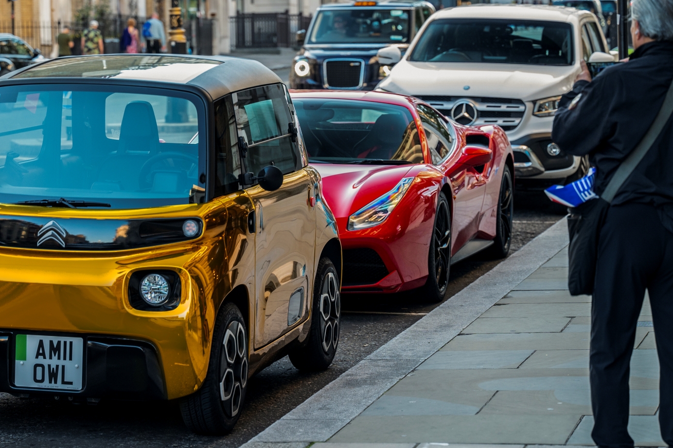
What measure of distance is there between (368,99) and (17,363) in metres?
5.05

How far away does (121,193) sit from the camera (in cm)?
617

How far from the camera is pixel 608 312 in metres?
4.78

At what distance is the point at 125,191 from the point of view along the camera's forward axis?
6186mm

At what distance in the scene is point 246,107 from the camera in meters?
6.80

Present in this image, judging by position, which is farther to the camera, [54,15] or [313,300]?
[54,15]

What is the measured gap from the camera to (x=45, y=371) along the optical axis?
19.3 ft

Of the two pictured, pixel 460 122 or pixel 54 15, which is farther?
pixel 54 15

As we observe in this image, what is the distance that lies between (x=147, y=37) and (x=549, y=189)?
34161mm

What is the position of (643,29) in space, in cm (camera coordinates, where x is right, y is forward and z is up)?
(102, 480, 65)

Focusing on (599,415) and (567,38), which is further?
(567,38)

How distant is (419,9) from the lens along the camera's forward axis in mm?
24907

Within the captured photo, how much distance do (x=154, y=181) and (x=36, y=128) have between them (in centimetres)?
64

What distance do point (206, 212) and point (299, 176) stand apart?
129cm

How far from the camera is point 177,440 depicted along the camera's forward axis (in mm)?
6133

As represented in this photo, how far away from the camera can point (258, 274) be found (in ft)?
21.1

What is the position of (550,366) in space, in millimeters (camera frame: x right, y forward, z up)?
(1043, 7025, -694)

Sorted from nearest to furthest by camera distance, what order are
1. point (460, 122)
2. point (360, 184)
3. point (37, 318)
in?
point (37, 318), point (360, 184), point (460, 122)

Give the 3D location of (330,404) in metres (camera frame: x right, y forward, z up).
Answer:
(-0.03, 6.42, -0.81)

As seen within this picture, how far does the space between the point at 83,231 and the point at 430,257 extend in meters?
3.84

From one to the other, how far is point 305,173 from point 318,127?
302cm

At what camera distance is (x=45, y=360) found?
587cm

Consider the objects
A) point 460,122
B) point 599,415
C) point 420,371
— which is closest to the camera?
point 599,415
